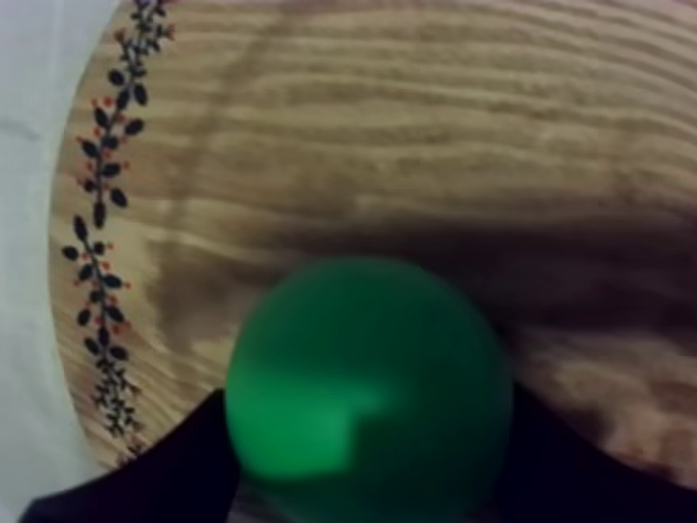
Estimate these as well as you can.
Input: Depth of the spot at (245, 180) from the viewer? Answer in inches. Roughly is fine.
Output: 7 in
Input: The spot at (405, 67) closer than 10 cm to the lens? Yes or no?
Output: no
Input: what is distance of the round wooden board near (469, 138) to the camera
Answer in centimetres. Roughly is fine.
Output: 15 cm
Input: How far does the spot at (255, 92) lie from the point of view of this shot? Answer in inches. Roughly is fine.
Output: 7 in
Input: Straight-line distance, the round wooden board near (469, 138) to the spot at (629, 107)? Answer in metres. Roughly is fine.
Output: 0.05 m
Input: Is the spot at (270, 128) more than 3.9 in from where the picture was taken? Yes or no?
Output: yes
